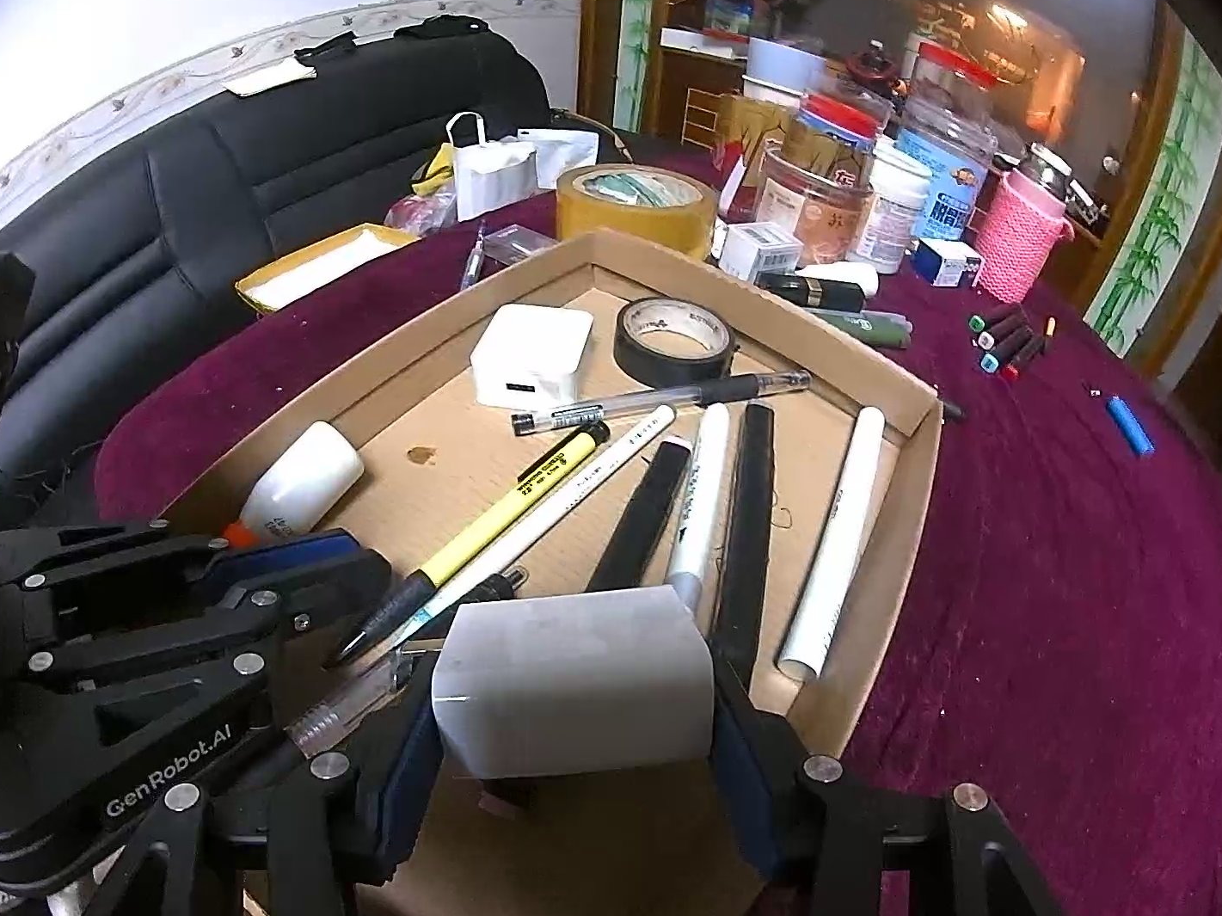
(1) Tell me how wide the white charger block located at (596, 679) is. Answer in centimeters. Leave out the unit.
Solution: 3.7
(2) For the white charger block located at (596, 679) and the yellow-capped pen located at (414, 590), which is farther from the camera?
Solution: yellow-capped pen
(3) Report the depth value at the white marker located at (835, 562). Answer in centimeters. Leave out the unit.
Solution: 17.5
